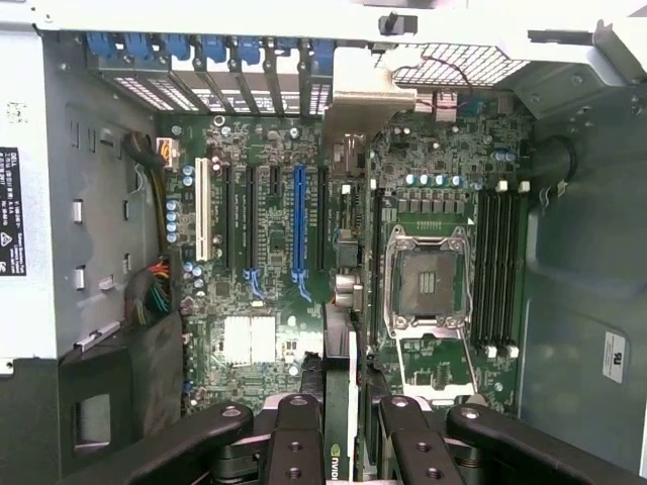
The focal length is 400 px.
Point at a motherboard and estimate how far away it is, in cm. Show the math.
Pixel: (266, 219)
Endpoints: (182, 255), (522, 254)
Apparent size = sqrt((522 - 182)**2 + (255 - 254)**2) = 340 px
Physical size ~ 30.3 cm
Depth = focal length * physical size / apparent size = 400 * 30.3 / 340 = 35.6 cm
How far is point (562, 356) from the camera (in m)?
0.309
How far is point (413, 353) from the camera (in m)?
0.365
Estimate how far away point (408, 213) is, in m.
0.353
